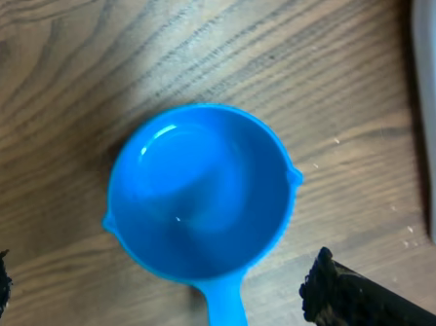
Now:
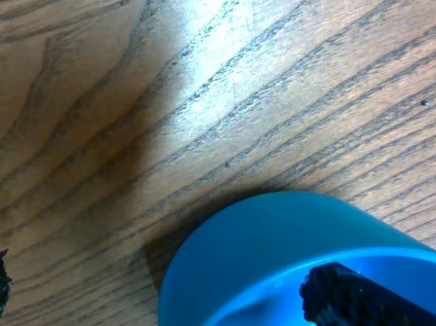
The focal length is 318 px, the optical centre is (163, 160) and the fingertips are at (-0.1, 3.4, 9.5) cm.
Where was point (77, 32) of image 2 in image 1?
[69, 17]
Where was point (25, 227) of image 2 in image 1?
[38, 133]
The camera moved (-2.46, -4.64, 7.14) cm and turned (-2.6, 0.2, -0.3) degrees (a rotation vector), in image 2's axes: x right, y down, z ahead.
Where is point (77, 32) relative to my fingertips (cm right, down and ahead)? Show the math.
Match in image 1: (69, 17)
Lens distortion: small, but the shift is too small to rely on once the turn is undone
Estimated depth ≈ 9.1 cm
Right of the camera = (x - centre x) · depth / focal length = (77 - 163) · 9.1 / 318 = -2.5 cm
Down from the camera = (y - centre y) · depth / focal length = (32 - 160) · 9.1 / 318 = -3.7 cm
From the fingertips = (right, down, depth) - fingertips = (-2.5, -3.7, 9.1) - (-0.1, 3.4, 9.5) = (-2.4, -7.1, -0.4) cm
Between the fingers? no
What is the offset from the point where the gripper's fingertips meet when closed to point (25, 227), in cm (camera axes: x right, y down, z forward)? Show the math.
Match in image 1: (38, 133)
Lens distortion: small
Corrected for the turn = (38, 133) rotated by (2.6, -0.2, 0.3) degrees = (36, 118)
Shift in y = 118 - 227 = -109 px
Pixels from centre = 118 - 160 = -42 px
Depth = (focal length · move down - pixels from centre · move ahead) / shift = (318 · (-4.64) - (-42) · 7.14) / (-109) = (-1475.52 - (-299.88)) / (-109) = -1175.64 / (-109) = 10.8 cm
Right of the camera = (x - centre x) · depth / focal length = (25 - 163) · 10.8 / 318 = -4.7 cm
Down from the camera = (y - centre y) · depth / focal length = (227 - 160) · 10.8 / 318 = 2.3 cm
From the fingertips = (right, down, depth) - fingertips = (-4.7, 2.3, 10.8) - (-0.1, 3.4, 9.5) = (-4.6, -1.1, 1.3) cm
Between the fingers? no
